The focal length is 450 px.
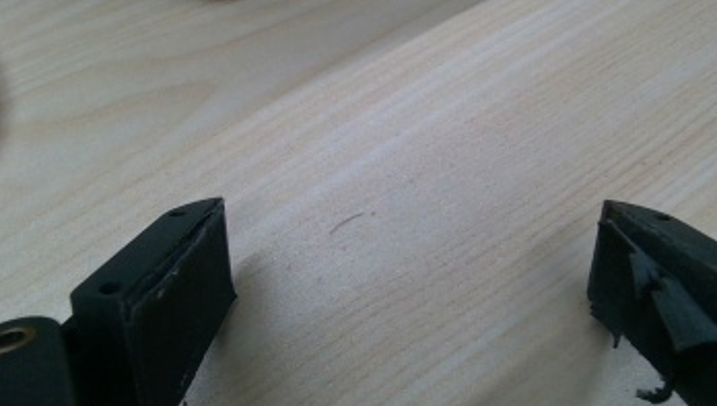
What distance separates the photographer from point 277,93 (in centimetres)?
13.0

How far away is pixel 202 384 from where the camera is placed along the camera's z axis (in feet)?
0.307

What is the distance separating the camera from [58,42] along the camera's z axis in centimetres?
14.2

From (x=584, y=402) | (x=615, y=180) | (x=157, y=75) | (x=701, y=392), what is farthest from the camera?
(x=157, y=75)

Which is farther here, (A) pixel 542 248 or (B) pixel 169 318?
(A) pixel 542 248

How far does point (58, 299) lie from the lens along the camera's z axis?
10.3 cm

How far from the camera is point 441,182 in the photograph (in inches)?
4.50

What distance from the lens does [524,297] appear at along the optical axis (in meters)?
0.100

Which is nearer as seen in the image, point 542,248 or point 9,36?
point 542,248

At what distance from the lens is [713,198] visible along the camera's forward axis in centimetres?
11.0

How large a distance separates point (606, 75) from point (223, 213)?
11.5 centimetres

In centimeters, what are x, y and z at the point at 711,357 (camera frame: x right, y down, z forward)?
(4.6, 2.0, 5.7)

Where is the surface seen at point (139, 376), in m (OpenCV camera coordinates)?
(-0.030, 0.024, 0.063)

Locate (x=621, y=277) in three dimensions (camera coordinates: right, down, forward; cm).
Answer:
(4.4, 1.2, 7.3)

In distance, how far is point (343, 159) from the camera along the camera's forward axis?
0.119m

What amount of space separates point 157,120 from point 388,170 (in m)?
0.066

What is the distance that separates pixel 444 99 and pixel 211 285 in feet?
0.266

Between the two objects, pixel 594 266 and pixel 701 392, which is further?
pixel 594 266

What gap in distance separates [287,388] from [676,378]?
0.069 m

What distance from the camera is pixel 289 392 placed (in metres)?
0.092

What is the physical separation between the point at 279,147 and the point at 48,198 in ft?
0.196

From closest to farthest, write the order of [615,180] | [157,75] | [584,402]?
[584,402]
[615,180]
[157,75]

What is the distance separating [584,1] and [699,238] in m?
0.109
